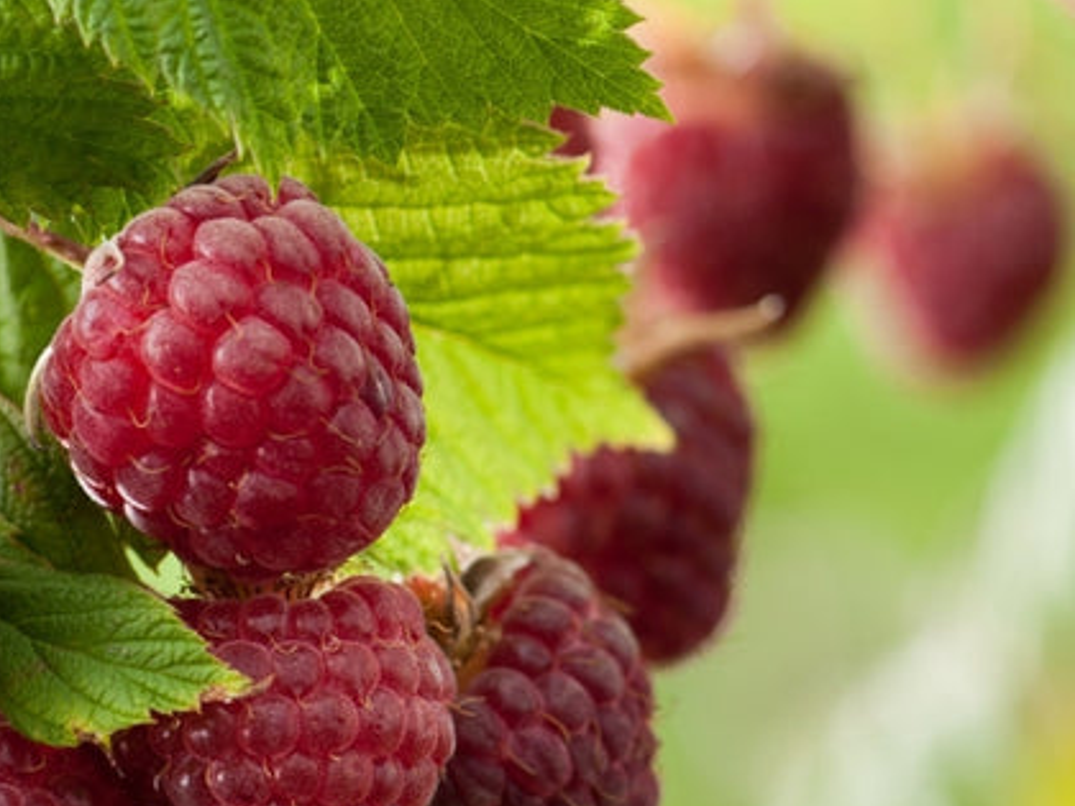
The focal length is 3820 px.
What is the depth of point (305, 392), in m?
0.20
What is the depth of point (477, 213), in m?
0.24
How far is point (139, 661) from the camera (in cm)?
20.4
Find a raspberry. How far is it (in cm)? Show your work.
Pixel: (241, 379)
Opposite edges: (159, 205), (323, 569)
Size in the image = √((323 − 159)² + (569 − 205)²) = 399 px
Real size ≈ 2.2 cm
Depth = focal length × real size / size in the image = 3820 × 2.2 / 399 = 21.1 cm
